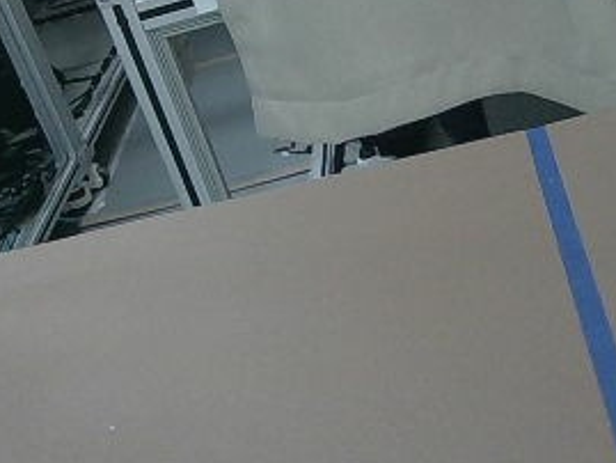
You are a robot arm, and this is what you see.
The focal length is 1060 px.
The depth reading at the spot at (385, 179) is 54.2 centimeters.
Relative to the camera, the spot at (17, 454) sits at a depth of 45.2 centimeters.
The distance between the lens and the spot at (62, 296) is 54.5 centimeters.
